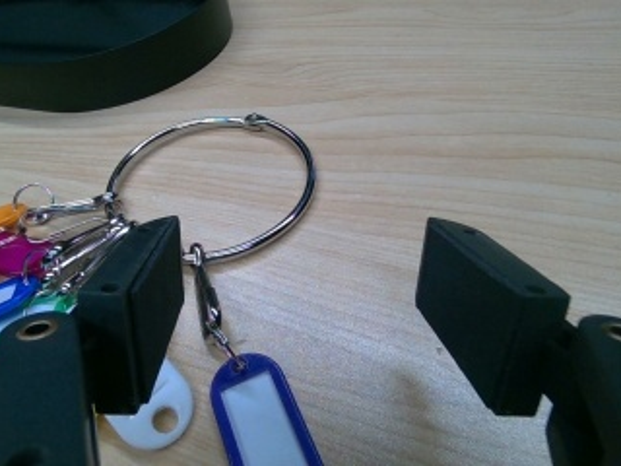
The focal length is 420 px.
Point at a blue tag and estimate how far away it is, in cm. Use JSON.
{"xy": [262, 430], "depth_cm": 10.9}
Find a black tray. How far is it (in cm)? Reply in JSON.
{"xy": [45, 65], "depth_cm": 21.2}
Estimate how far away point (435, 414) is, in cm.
10.9
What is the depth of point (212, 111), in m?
0.215
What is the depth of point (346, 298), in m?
0.134
